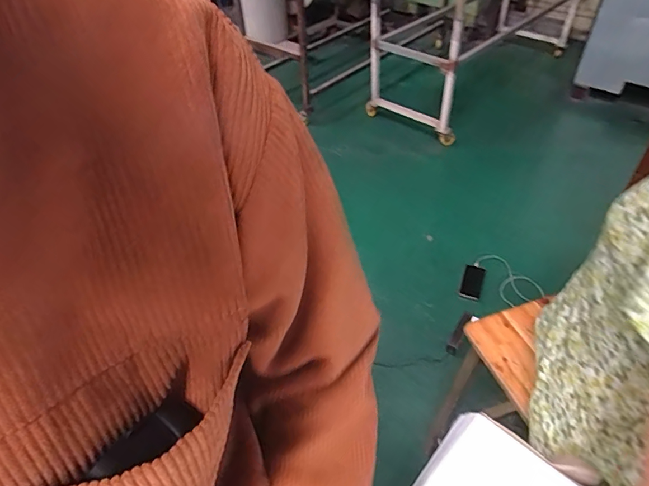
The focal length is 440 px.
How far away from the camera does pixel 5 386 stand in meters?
0.149

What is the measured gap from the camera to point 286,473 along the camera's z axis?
0.322 metres

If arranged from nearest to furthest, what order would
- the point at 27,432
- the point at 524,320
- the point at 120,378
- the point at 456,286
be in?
the point at 27,432 → the point at 120,378 → the point at 524,320 → the point at 456,286

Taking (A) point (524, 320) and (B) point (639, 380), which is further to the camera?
(A) point (524, 320)

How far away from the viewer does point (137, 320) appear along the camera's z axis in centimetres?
17.9

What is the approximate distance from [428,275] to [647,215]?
1.344 m

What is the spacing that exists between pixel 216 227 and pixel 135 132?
0.045 meters

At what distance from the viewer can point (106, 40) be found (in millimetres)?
150

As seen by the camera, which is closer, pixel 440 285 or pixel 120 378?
pixel 120 378

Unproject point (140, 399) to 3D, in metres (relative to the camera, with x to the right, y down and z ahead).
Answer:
(-0.079, 0.068, 0.191)

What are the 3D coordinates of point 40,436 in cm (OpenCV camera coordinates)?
(-10.2, 6.9, 15.9)

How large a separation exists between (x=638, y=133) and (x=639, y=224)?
2.339m

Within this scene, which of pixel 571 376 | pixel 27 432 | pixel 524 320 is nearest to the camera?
pixel 27 432

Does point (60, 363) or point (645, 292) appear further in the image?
point (645, 292)

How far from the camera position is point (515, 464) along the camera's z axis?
50.4 cm

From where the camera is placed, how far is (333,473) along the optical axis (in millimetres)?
322

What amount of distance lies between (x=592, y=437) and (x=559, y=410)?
1.90 inches

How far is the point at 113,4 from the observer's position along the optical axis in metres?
0.151

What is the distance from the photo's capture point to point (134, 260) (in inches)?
6.66

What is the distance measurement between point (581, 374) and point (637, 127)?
2.304 metres

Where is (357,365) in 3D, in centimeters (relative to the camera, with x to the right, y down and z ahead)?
(2.6, 9.5, 34.4)

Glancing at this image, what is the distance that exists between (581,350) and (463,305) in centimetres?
106.9

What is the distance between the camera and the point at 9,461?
0.154m
